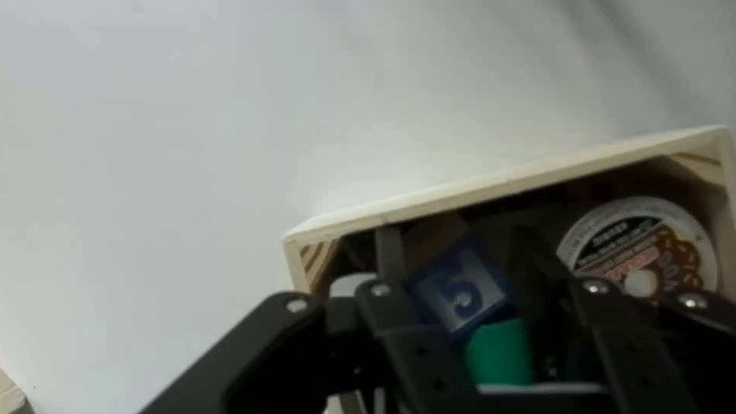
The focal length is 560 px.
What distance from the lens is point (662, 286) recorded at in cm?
17.0

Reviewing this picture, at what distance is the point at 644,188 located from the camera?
0.177 meters

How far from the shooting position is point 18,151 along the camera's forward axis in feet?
0.758

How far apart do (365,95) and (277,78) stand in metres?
0.036

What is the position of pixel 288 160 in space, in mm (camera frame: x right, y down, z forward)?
(-32, -19, 225)

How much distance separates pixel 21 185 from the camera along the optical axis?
0.232 m

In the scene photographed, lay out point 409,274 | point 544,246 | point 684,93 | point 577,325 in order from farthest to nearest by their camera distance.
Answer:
point 684,93 → point 409,274 → point 544,246 → point 577,325

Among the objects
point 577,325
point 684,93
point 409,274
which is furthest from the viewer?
point 684,93

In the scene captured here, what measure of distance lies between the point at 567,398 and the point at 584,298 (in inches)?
1.32

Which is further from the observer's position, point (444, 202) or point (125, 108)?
point (125, 108)

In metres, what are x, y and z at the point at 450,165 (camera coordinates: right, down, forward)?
(0.032, -0.017, 0.222)

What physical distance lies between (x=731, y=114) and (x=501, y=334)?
0.123 meters

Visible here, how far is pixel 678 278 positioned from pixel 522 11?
111 mm

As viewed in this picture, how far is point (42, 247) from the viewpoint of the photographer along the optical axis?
23.4 cm

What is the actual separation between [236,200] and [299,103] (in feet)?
0.153

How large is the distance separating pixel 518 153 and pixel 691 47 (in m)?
0.075

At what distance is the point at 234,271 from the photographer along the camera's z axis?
0.230m

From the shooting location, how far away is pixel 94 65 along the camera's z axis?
0.742 ft

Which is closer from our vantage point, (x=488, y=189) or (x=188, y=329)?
(x=488, y=189)

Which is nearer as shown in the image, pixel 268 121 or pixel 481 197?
pixel 481 197

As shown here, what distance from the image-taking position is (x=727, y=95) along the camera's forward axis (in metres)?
0.214

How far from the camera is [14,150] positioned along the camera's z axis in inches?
9.10

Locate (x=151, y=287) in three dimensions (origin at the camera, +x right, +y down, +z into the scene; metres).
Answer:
(-0.089, 0.033, 0.233)
